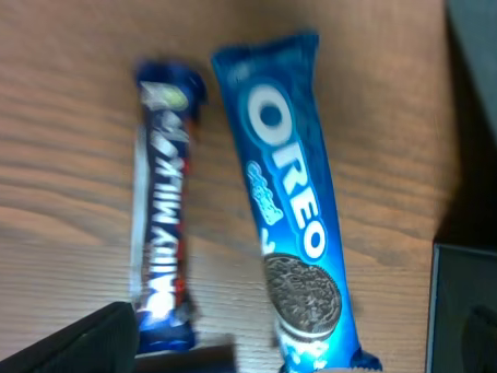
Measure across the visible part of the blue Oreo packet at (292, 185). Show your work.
Real span ≈ 16.3 cm
Opposite edges: (264, 45), (330, 368)
Span in pixels = √((330 - 264)² + (368 - 45)²) = 330 px
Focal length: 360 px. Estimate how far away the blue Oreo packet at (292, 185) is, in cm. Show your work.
Depth = focal length · real span / span in pixels = 360 · 16.3 / 330 = 17.8 cm
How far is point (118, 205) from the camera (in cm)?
18.9
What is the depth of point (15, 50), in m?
0.178
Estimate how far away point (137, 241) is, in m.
0.183
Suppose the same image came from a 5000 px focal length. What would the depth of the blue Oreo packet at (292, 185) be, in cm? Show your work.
Depth = focal length · real span / span in pixels = 5000 · 16.3 / 330 = 247.0 cm
